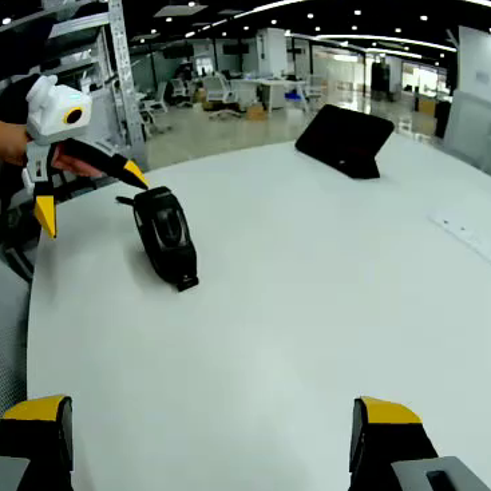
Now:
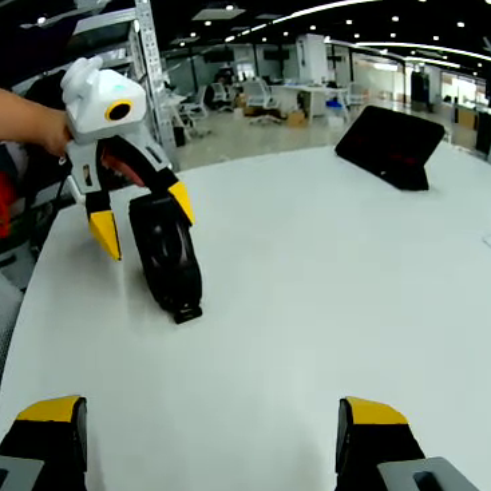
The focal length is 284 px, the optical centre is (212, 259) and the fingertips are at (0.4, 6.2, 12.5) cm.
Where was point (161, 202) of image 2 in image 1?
[162, 195]
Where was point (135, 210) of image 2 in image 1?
[142, 203]
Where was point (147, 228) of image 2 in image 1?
[153, 215]
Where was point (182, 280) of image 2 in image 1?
[179, 257]
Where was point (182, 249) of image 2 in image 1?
[182, 232]
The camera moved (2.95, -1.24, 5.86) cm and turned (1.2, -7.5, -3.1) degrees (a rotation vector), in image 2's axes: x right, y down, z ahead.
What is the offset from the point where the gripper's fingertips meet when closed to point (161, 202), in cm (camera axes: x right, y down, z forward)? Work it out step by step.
Same point in image 1: (162, 195)
Lens distortion: small
Without the rotation = (162, 195) rotated by (-1.2, 7.5, 3.1) degrees = (203, 200)
Disparity in x = 203 − 161 = 42 px
Pixels from centre = 203 − 212 = -9 px
Depth = (focal length × move right − pixels from centre × move ahead) / disparity = (284 × 2.95 − (-9) × 5.86) / 42 = (837.8 − (-52.74)) / 42 = 890.54 / 42 = 21.2 cm
Right of the camera = (x − centre x) × depth / focal length = (161 − 212) × 21.2 / 284 = -3.8 cm
Down from the camera = (y − centre y) × depth / focal length = (202 − 259) × 21.2 / 284 = -4.3 cm
From the fingertips = (right, down, depth) − fingertips = (-3.8, -4.3, 21.2) − (0.4, 6.2, 12.5) = (-4.2, -10.5, 8.7) cm
If I closed now, would that point be between the fingertips? no
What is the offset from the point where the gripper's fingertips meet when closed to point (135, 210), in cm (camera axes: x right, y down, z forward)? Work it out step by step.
Same point in image 1: (142, 203)
Lens distortion: small
Without the rotation = (142, 203) rotated by (-1.2, 7.5, 3.1) degrees = (183, 208)
Disparity in x = 183 − 135 = 48 px
Pixels from centre = 183 − 212 = -29 px
Depth = (focal length × move right − pixels from centre × move ahead) / disparity = (284 × 2.95 − (-29) × 5.86) / 48 = (837.8 − (-169.94)) / 48 = 1007.74 / 48 = 21.0 cm
Right of the camera ≈ -5.9 cm
Down from the camera ≈ -3.7 cm
From the fingertips = (right, down, depth) − fingertips = (-5.9, -3.7, 21.0) − (0.4, 6.2, 12.5) = (-6.3, -9.9, 8.5) cm
If I closed now, would that point be between the fingertips? no
